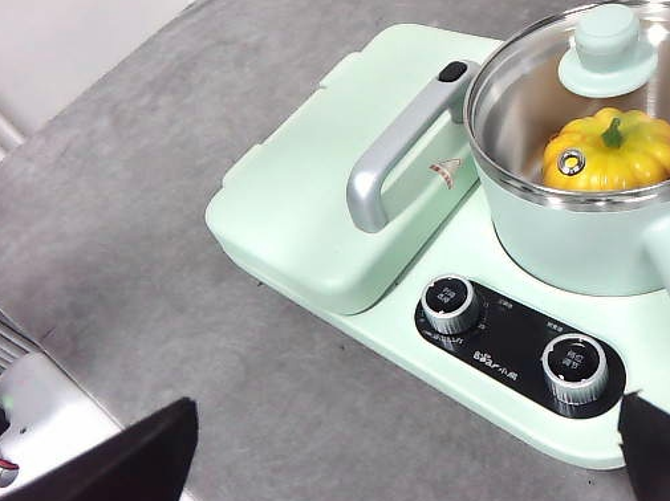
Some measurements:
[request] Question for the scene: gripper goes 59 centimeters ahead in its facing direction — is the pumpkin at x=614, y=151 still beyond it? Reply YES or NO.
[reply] NO
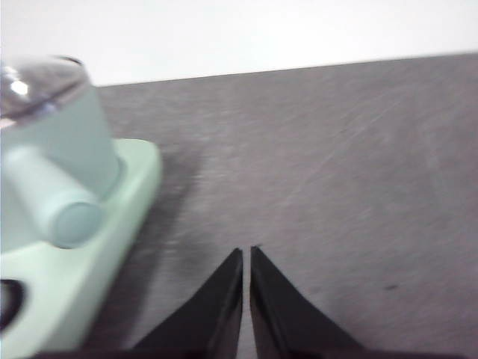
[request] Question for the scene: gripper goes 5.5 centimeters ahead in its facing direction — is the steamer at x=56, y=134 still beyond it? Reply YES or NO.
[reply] YES
